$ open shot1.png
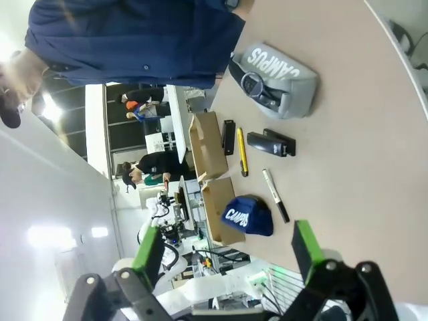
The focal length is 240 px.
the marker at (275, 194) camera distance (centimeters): 53.7
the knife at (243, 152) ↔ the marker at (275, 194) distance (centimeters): 19.3
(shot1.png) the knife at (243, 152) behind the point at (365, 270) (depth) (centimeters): 60.7
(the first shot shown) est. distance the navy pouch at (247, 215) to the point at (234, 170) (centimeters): 23.8
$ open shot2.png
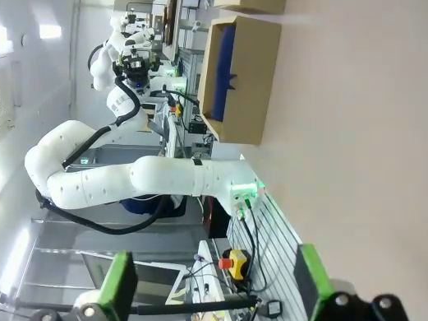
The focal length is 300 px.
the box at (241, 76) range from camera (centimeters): 52.3
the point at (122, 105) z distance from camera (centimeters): 102.7
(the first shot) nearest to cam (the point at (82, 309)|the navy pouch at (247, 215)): point at (82, 309)
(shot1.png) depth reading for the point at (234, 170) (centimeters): 82.2
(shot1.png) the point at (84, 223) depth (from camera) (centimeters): 348.6
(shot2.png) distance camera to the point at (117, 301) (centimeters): 10.1
